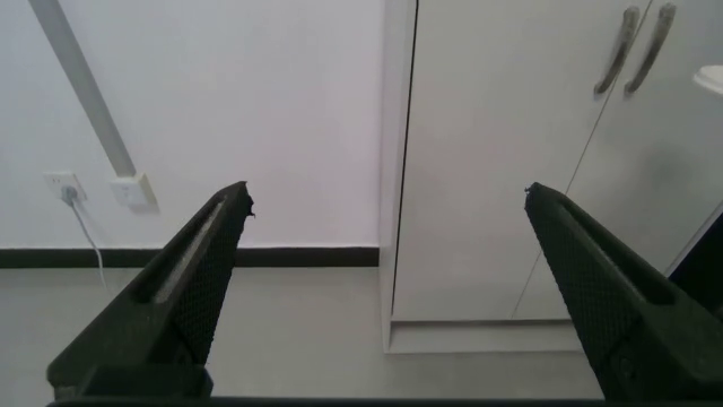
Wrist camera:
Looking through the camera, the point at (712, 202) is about 19 in away.
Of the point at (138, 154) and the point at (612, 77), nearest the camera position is the point at (612, 77).
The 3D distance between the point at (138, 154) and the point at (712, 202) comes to 36 in.
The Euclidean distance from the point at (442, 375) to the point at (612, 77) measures 23 in.
